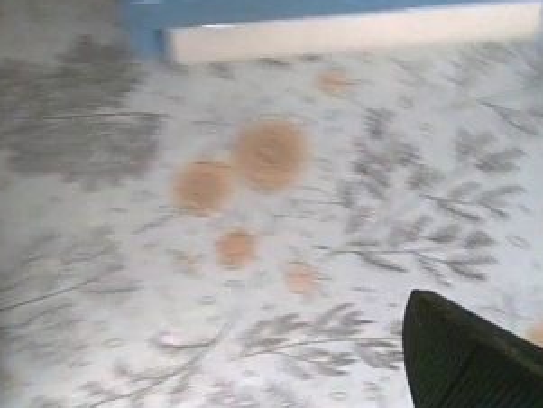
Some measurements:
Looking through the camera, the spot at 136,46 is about 37.0 cm away.
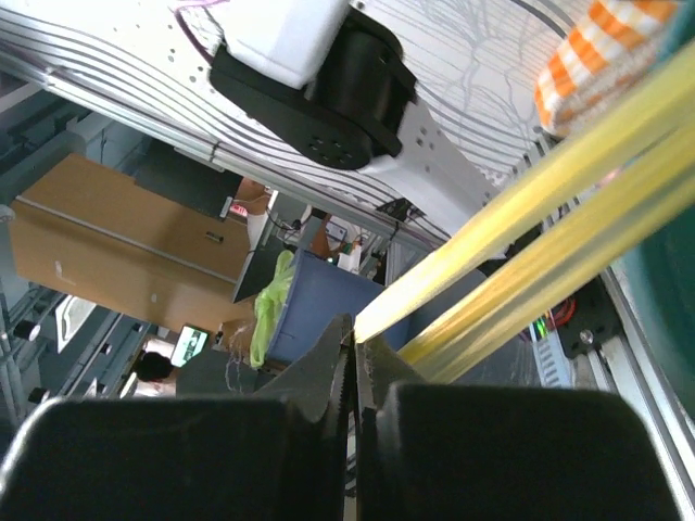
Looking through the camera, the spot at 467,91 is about 72.2 cm away.
